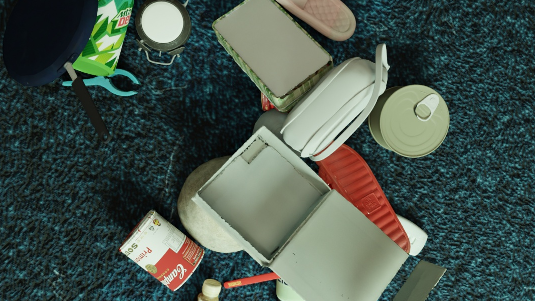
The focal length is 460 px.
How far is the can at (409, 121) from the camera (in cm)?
83.7
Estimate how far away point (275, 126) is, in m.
0.81
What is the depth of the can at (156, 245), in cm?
79.2
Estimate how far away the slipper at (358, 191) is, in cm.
82.3
